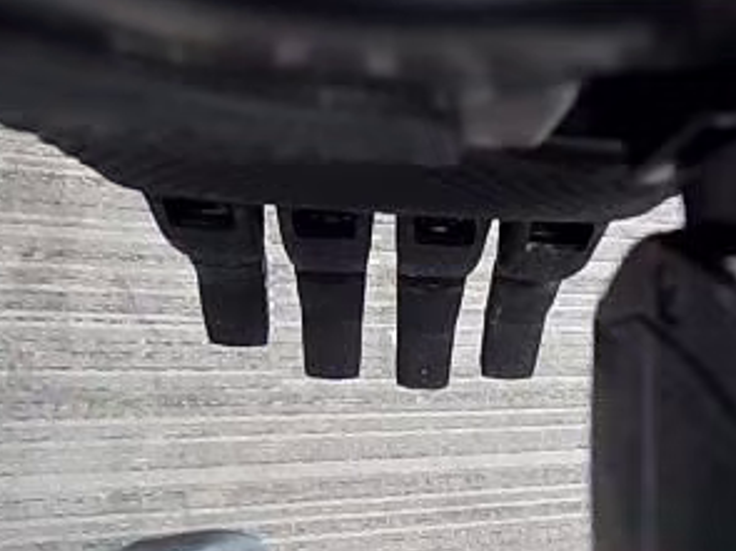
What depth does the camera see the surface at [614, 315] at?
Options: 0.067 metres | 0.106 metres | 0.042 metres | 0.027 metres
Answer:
0.067 metres
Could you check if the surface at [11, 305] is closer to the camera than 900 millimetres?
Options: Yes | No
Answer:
Yes
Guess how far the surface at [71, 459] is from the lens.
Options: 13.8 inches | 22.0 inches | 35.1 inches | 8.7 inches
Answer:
22.0 inches
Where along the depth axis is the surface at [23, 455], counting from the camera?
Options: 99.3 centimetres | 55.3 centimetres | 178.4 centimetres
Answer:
55.3 centimetres
